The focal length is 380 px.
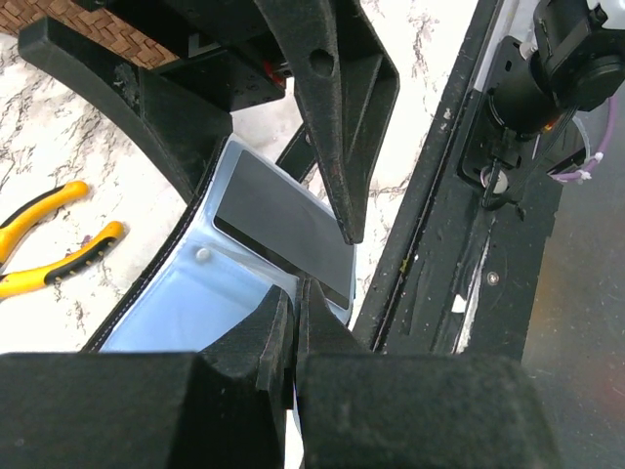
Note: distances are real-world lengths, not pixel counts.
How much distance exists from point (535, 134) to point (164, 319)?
1.256ft

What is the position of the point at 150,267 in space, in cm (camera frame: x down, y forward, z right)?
(1.2, 15.7, -6.8)

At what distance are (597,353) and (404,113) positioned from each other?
0.947 ft

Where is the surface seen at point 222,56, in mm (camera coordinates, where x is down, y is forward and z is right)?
(-78, 163, -40)

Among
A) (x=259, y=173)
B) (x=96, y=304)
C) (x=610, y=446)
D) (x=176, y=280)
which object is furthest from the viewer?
(x=610, y=446)

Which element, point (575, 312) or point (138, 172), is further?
point (575, 312)

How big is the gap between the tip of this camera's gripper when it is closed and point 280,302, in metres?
0.037

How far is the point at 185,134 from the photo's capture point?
18.2cm

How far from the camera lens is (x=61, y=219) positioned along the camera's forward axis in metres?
0.270

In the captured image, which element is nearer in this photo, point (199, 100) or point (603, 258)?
point (199, 100)

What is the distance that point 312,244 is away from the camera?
0.200 meters

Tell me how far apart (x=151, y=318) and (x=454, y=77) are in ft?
1.257

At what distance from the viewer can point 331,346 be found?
82mm

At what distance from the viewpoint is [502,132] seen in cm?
38.4

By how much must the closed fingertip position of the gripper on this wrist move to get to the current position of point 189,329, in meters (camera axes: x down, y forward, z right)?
(0.022, 0.021, -0.050)

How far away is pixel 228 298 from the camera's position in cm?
16.6

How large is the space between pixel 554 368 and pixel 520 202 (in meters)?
0.156

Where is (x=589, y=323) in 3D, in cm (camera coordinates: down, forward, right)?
(8.0, 35.9, 25.9)

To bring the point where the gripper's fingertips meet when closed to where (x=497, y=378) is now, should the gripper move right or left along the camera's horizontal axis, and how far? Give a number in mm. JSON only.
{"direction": "right", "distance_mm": 22}

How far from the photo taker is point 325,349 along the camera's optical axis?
8.0 centimetres

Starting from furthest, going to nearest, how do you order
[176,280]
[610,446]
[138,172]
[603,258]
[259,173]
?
[603,258] > [610,446] > [138,172] > [259,173] > [176,280]

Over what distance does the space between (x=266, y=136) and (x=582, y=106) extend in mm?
265

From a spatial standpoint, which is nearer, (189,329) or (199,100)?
(189,329)

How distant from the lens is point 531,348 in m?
0.336

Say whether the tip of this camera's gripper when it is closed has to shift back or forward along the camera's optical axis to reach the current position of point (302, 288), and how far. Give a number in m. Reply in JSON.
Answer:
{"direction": "back", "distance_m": 0.021}

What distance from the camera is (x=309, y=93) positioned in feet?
0.423

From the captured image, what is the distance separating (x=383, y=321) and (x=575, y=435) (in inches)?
7.67
